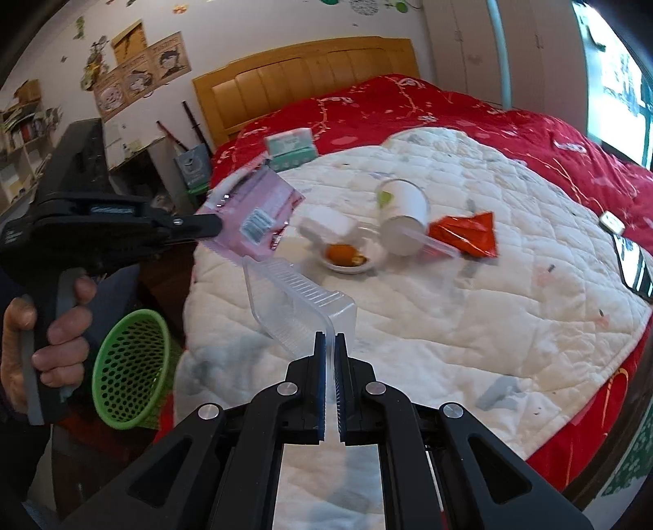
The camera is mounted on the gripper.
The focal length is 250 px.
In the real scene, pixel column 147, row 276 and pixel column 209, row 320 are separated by 1.615 m, point to point.
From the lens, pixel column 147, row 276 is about 1.430 m away.
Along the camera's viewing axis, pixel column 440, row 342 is 0.195 m out.
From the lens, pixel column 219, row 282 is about 0.299 m away.
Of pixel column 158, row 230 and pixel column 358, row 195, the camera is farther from pixel column 358, row 195.
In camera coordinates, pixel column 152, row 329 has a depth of 0.471 m.
